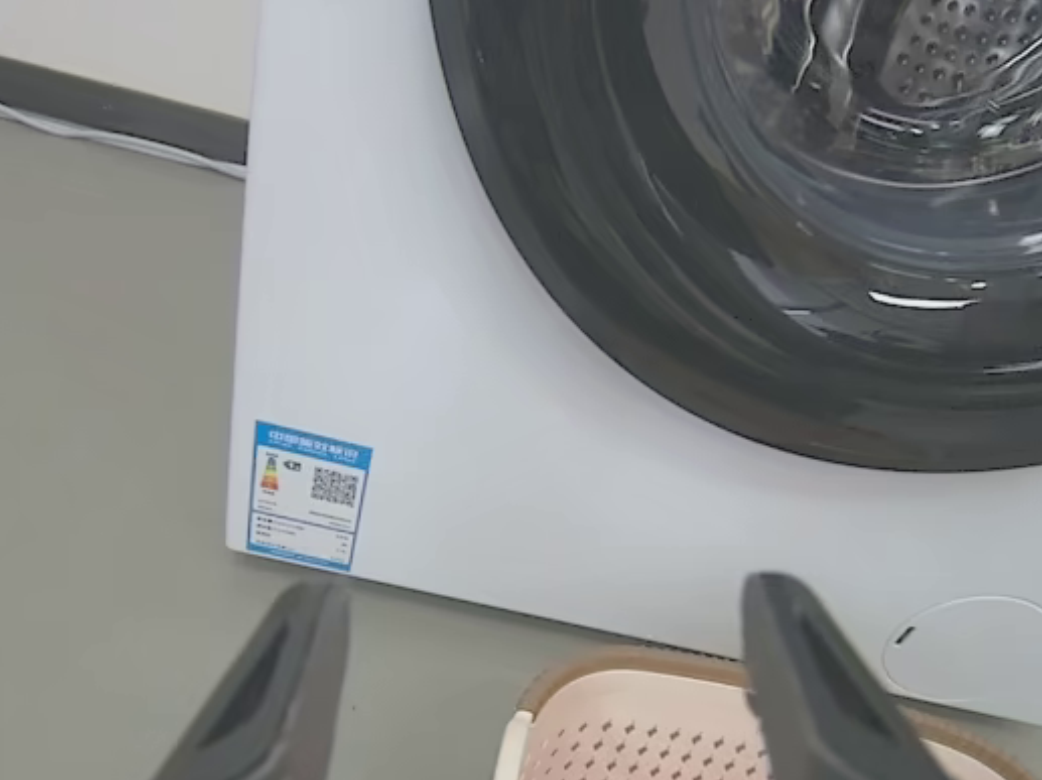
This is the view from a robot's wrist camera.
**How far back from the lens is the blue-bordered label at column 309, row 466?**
25.5 in from the camera.

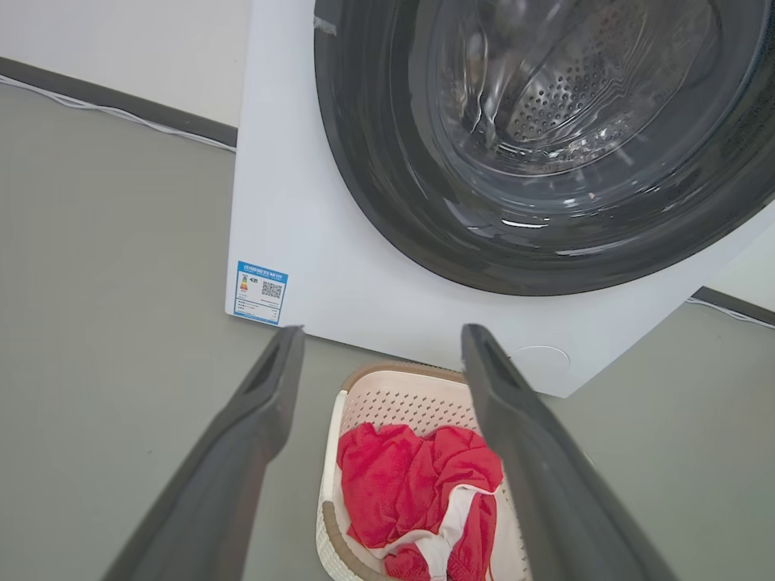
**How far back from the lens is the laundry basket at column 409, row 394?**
21.4 in from the camera.

